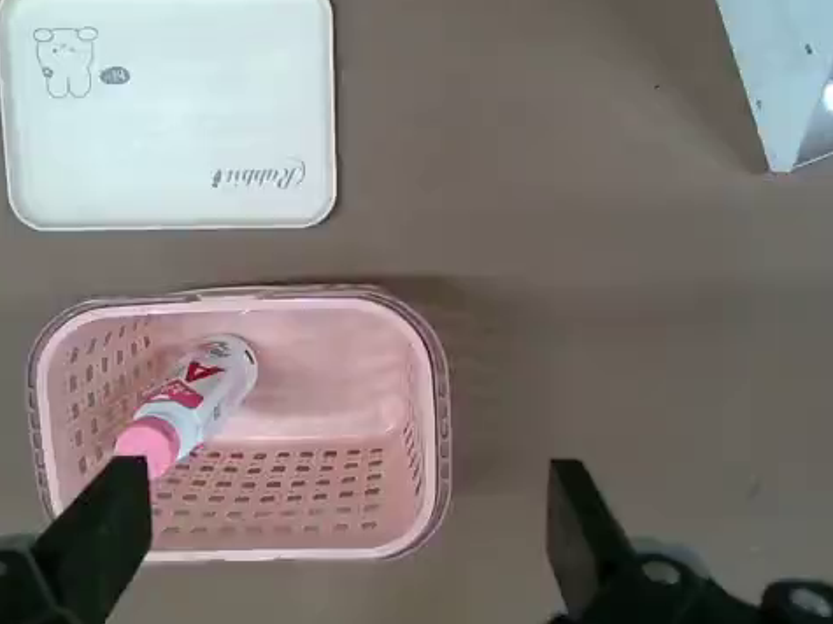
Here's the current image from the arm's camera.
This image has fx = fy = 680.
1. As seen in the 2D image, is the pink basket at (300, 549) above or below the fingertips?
The pink basket at (300, 549) appears below the fingertips in the 2D image.
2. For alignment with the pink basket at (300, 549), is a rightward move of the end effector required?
no
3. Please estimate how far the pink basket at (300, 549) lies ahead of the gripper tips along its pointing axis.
It's 0.316 metres.
